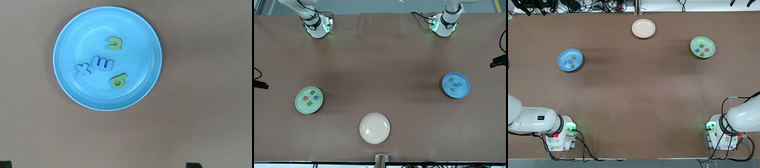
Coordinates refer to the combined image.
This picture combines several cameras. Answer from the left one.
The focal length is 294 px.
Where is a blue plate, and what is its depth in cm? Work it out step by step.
Position in the image: (136, 31)
Edge pixels: (69, 96), (145, 20)
Apparent size = √((145 - 69)² + (96 - 20)²) = 107 px
True size ≈ 20.0 cm
Depth = focal length × true size / apparent size = 294 × 20.0 / 107 = 55.0 cm
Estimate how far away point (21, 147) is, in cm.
60.3
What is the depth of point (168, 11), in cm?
54.5
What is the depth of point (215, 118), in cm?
62.0
